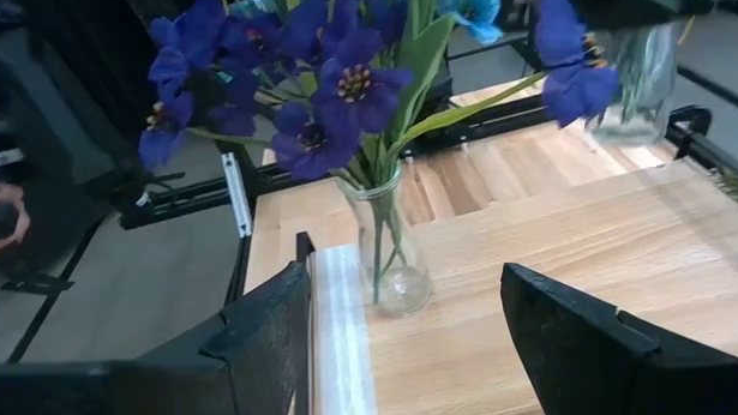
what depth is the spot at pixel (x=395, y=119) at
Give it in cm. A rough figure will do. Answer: 21
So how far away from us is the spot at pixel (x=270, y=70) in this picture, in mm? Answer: 155
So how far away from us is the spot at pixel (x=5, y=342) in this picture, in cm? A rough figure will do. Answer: 192
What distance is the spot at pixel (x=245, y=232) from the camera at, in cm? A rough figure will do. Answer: 71
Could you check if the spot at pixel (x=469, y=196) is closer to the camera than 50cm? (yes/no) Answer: no
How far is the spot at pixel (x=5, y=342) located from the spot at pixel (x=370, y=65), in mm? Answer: 2619
